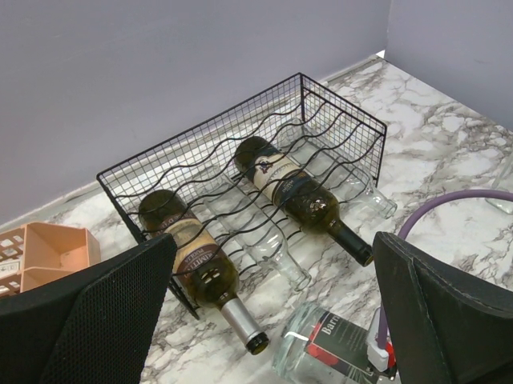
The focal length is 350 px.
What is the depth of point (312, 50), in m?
0.786
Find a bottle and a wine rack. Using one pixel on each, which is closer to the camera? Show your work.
Bottle: at (210, 283), depth ≈ 44.9 cm
Wine rack: at (181, 150), depth ≈ 71.1 cm
Depths: 44.9 < 71.1
Closer: bottle
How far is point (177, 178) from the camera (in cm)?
66.3
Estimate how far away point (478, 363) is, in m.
0.069
